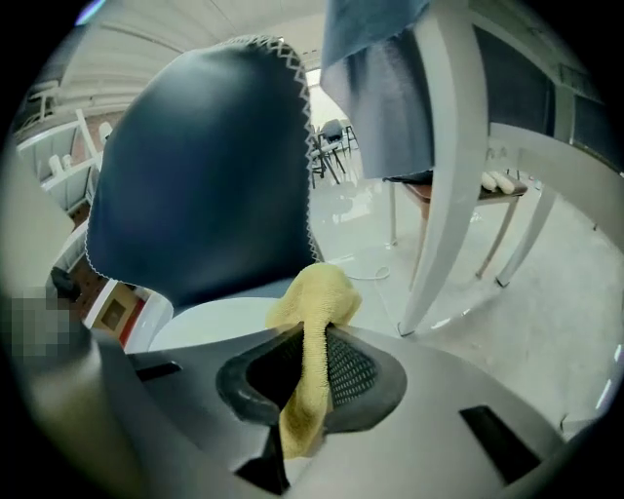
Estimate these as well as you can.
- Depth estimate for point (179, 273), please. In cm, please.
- About 19.9 centimeters.
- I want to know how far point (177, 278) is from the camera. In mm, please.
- About 205 millimeters.
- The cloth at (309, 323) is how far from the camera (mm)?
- About 97 millimeters.
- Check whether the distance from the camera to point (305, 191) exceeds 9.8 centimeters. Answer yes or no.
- Yes.
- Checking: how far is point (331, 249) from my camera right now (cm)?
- About 91.8 centimeters.
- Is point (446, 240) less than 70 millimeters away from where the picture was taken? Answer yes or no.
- No.
